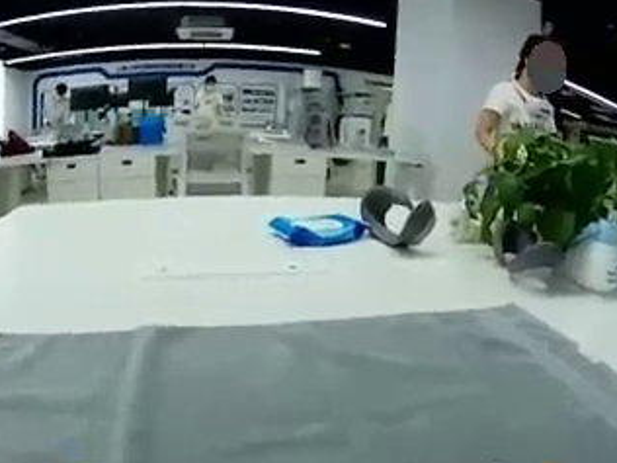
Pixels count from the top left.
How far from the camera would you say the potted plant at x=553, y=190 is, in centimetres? around 68.4 cm
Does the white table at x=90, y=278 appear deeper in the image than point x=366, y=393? yes
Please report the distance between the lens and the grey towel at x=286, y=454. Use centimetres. around 26.6 cm
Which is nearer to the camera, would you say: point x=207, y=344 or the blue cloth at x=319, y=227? point x=207, y=344
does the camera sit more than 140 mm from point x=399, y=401 yes
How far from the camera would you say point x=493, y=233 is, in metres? around 0.790 m
